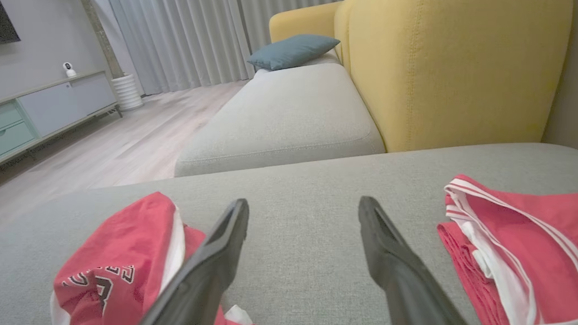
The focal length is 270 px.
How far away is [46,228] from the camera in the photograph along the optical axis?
45.4cm

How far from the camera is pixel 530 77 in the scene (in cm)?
48.9

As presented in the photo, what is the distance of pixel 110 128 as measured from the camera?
2.665 metres

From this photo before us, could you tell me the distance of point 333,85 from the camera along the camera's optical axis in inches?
42.59

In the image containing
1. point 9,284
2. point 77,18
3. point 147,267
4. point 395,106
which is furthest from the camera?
point 77,18

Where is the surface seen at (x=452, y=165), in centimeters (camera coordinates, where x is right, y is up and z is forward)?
(24.6, -0.4, 40.0)

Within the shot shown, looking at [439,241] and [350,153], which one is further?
[350,153]

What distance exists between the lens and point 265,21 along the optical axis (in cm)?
355.9

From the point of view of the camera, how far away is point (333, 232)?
0.305 m

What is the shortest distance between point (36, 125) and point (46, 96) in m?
0.271

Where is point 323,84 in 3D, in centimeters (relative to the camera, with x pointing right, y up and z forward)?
(13.6, 30.7, 109.5)

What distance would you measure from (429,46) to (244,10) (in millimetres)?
3547

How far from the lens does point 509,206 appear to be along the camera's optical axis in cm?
23.5

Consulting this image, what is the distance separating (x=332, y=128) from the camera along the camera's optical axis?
27.44 inches

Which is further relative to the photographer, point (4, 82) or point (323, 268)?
point (4, 82)

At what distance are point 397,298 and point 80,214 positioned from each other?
565 mm

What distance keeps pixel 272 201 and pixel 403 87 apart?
37.0cm

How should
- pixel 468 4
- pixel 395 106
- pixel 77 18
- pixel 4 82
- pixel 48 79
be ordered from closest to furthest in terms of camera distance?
pixel 468 4, pixel 395 106, pixel 4 82, pixel 48 79, pixel 77 18

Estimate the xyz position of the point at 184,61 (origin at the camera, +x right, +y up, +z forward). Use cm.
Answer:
(-140.9, 135.9, 385.8)

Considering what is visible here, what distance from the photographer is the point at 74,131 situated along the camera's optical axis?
2.839 metres

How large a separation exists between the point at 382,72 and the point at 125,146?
6.638 ft

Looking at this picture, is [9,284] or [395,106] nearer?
[9,284]

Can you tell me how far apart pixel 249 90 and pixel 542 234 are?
1.158 m
